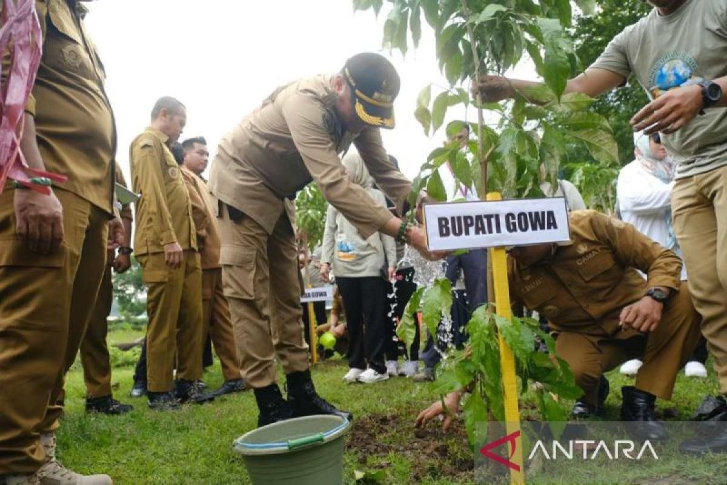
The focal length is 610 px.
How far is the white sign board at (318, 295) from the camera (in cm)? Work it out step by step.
Edge pixels: (300, 297), (332, 295)
True size ≈ 33.7 cm
Apparent size = sqrt((332 - 300)^2 + (297 - 295)^2) = 32 px
Depth = focal length * true size / apparent size = 610 * 33.7 / 32 = 642.4 cm
